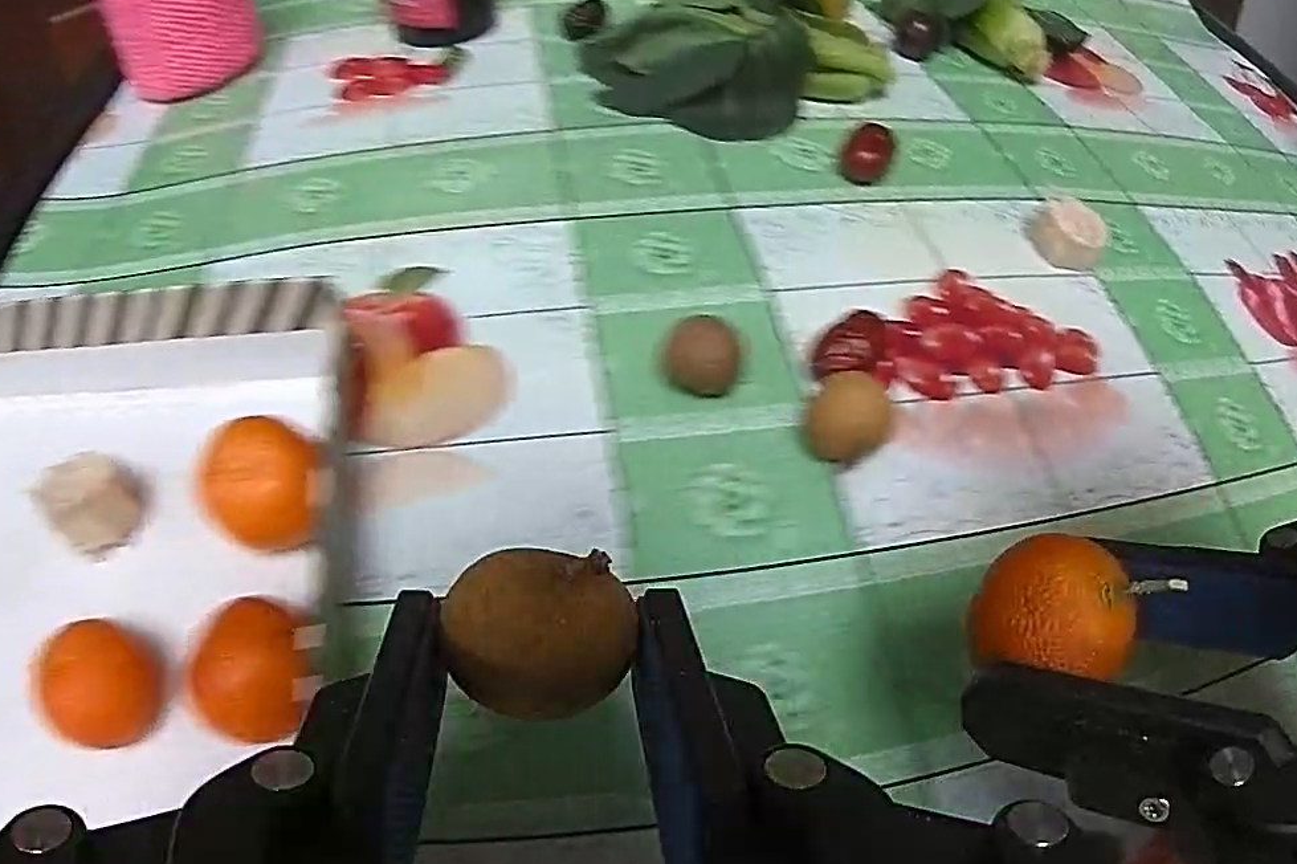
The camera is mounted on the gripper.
If the orange at pixel (93, 679) were moved to the other side of the brown round fruit at pixel (534, 624), which way would it travel in the picture, right or left? -> right
If things can only be pushed leftward in the camera's view, which of the orange at pixel (93, 679) or the brown round fruit at pixel (534, 624) should be pushed to widen the gap between them? -> the orange
In 'the brown round fruit at pixel (534, 624) is ___ the camera than the orange at pixel (93, 679)', which phrase, closer to or farther from, would make the sentence right? -> closer to
